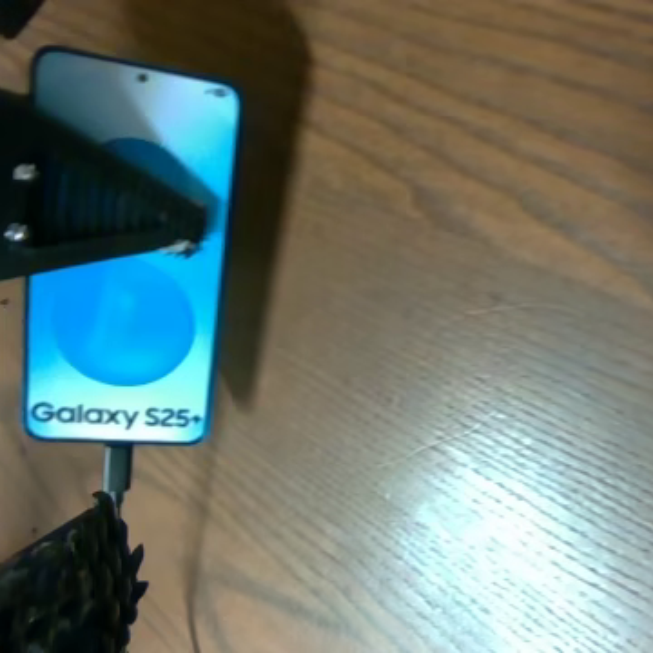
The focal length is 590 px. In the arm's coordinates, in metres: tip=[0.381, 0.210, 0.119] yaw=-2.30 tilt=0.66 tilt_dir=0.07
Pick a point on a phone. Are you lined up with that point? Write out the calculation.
Phone: pixel (122, 311)
Going straight down, the gripper lands at: (578, 427)
Gap right in the image ~ -0.166 m
Gap up in the image ~ 0.041 m
Image right, in the arm's axes = (cos(yaw), sin(yaw)) = (cos(-2.30), sin(-2.30)) = (-0.666, -0.746)
Image up, in the arm's axes = (-sin(yaw), cos(yaw)) = (0.746, -0.666)
Move = gap right * image right + gap up * image up = -0.166 * (-0.666, -0.746) + 0.041 * (0.746, -0.666) = (0.141, 0.097) m
New position = tip + move = (0.381, 0.210) + (0.141, 0.097) = (0.522, 0.307) m
Length of the move = sqrt(0.141**2 + 0.097**2) = 0.171 m
Lined up (within 0.02 m)? 0.171 >= 0.02, so no
